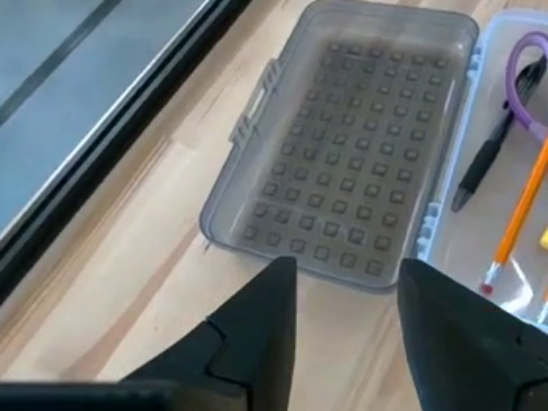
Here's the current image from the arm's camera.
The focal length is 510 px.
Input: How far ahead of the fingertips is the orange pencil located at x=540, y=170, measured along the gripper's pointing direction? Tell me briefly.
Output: Looks like 0.193 m.
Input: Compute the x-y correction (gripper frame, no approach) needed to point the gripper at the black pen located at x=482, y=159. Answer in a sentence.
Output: The in-plane displacement from the gripper axis to the black pen located at x=482, y=159 amounts to 0.099 m to the right and 0.032 m down.
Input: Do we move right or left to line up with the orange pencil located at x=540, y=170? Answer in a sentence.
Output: I'm going with right.
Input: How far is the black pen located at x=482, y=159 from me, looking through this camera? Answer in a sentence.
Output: Its depth is about 0.324 m.
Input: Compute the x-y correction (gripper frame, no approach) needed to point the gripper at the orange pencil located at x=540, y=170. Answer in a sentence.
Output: You'd move 0.127 m to the right and 0.032 m down.
